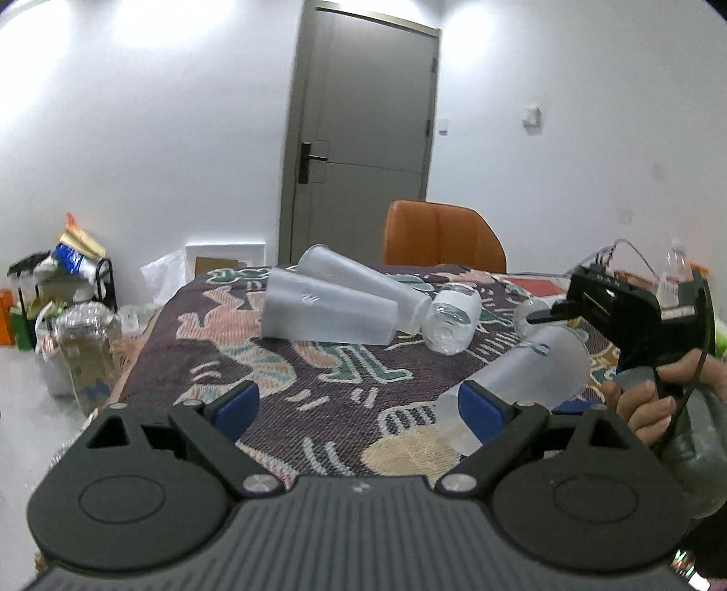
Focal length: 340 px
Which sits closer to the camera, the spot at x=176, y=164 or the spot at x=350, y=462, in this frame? the spot at x=350, y=462
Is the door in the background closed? Yes, the door is closed.
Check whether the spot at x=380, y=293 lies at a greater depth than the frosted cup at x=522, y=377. yes
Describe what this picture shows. A black gripper faces a table with a dark patterned cloth holding several pale cups or containers, while a hand at the right holds a black and grey device, with white walls and a door behind.
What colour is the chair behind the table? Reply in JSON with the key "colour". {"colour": "brown"}
